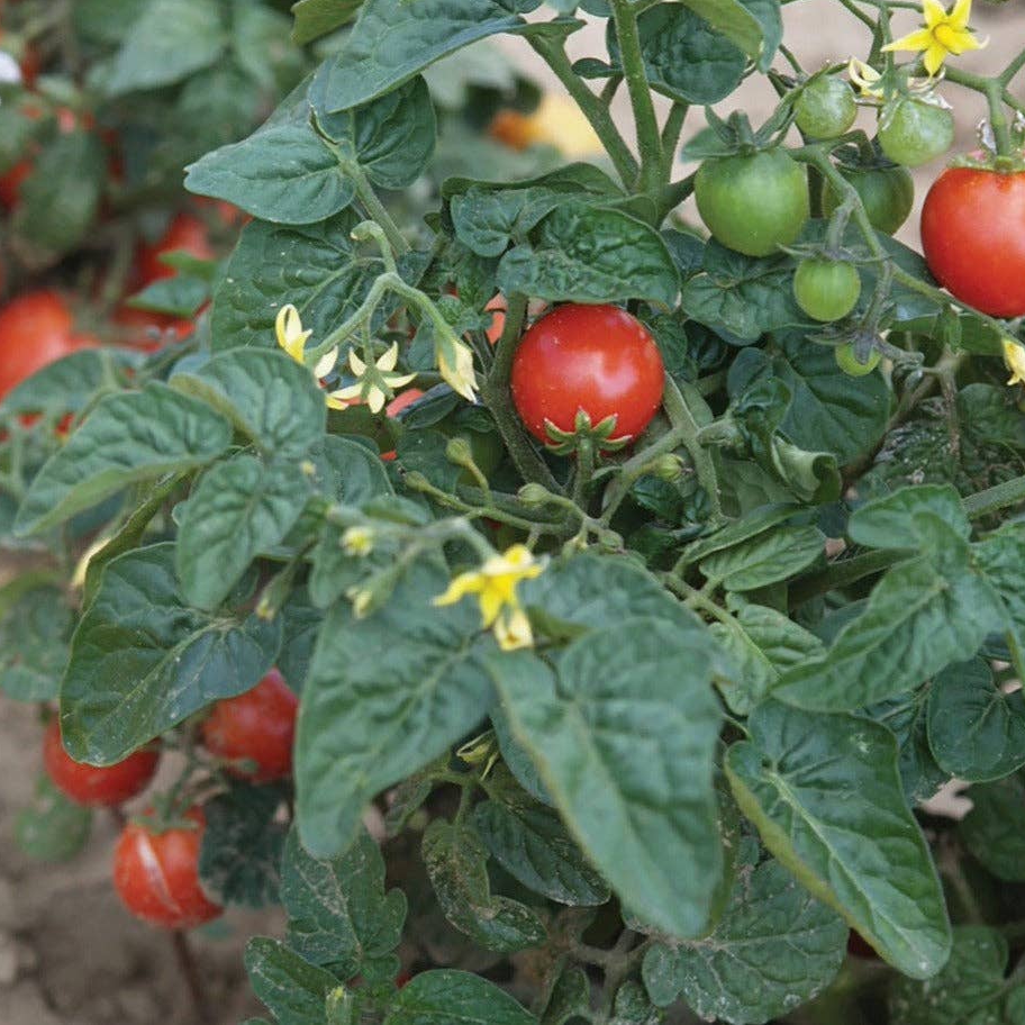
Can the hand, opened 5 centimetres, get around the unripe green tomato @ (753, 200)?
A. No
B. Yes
B
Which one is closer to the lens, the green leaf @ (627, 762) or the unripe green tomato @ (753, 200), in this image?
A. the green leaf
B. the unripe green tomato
A
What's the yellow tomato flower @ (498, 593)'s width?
1.7 centimetres.
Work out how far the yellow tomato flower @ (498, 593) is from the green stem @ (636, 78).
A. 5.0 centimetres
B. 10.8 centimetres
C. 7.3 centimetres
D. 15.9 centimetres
B
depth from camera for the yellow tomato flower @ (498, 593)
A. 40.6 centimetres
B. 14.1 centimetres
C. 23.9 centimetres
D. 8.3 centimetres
A
